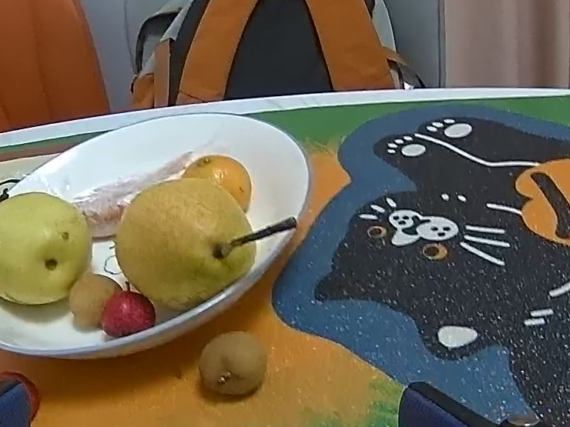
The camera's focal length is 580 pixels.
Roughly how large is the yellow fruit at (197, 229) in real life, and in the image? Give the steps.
True span ≈ 6.1 cm
Edges: (126, 278), (237, 203)
Span in the image = √((237 − 126)² + (278 − 203)²) = 134 px
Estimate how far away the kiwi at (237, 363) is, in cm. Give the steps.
True span ≈ 2.8 cm
Edges: (199, 363), (266, 363)
Span in the image = 266 − 199 = 67 px
Depth = focal length × true span ÷ span in the image = 580 × 2.8 ÷ 67 = 24.2 cm
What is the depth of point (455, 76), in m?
1.410
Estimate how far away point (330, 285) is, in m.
0.277
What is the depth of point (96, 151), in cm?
38.3
